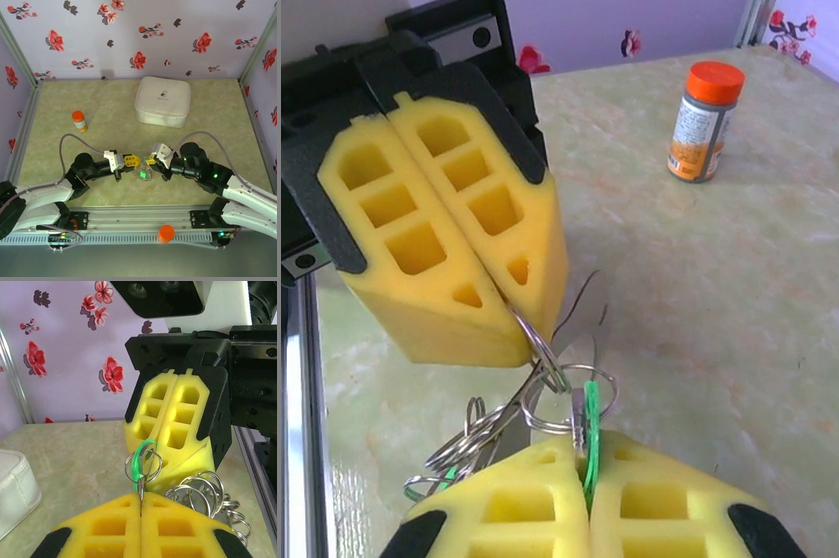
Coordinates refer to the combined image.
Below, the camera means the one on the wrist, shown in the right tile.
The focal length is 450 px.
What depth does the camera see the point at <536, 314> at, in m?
Approx. 0.094m

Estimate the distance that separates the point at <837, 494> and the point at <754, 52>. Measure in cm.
Approx. 67.6cm

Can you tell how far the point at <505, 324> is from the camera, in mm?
Approx. 91mm

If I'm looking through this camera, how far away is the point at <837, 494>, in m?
Approx. 0.275m

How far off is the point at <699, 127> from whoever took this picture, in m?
Approx. 0.431m

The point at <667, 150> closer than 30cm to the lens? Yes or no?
No

